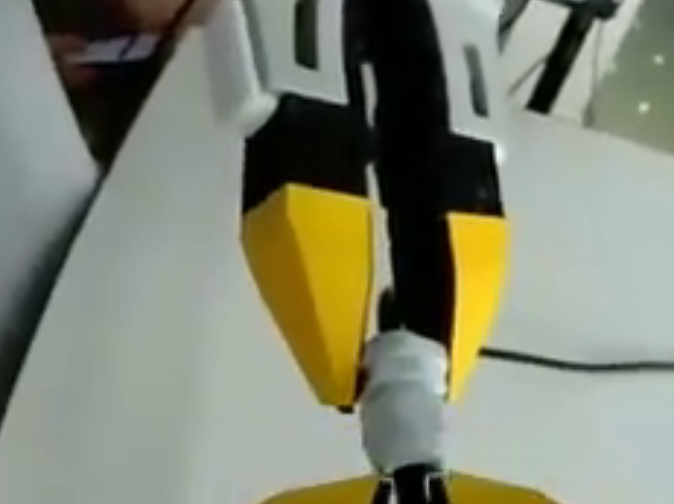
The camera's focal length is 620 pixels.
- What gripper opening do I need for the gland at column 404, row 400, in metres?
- 0.018 m
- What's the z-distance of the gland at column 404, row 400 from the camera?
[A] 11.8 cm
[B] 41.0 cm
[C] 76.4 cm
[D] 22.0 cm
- A
